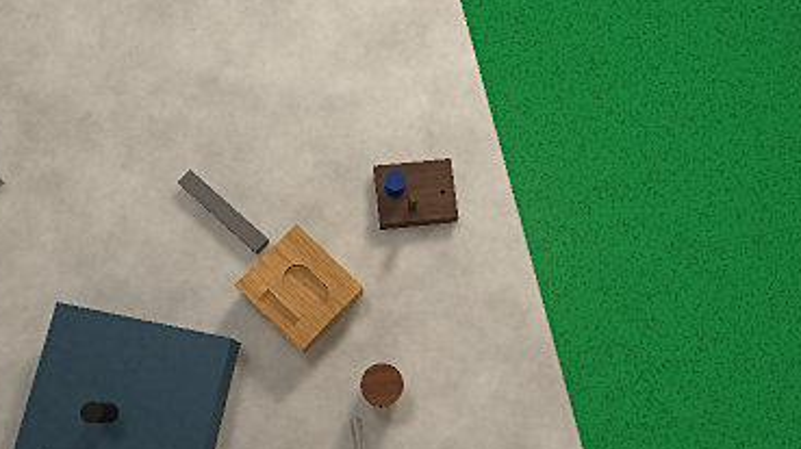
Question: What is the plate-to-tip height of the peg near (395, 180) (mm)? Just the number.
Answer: 19

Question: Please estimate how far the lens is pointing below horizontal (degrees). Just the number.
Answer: 75

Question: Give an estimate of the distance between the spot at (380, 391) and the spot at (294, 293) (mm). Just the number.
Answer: 101

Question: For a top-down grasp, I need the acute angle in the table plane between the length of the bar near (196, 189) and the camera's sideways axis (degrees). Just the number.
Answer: 42

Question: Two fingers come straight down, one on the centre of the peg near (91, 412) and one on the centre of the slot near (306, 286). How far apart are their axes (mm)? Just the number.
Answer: 170

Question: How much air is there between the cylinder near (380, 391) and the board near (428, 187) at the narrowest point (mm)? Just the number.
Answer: 112

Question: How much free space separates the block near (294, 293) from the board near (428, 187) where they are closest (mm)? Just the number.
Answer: 47

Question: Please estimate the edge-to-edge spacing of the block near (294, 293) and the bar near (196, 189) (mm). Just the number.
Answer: 12

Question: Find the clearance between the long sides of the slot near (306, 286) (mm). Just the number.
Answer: 21

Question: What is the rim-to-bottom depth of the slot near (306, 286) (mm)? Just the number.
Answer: 6

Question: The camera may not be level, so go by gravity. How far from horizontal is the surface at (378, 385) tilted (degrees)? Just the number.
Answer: 0

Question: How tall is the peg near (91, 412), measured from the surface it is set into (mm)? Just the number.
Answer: 34

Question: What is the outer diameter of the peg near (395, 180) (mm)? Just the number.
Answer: 16

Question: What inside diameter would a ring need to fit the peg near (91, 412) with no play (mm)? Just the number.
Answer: 15

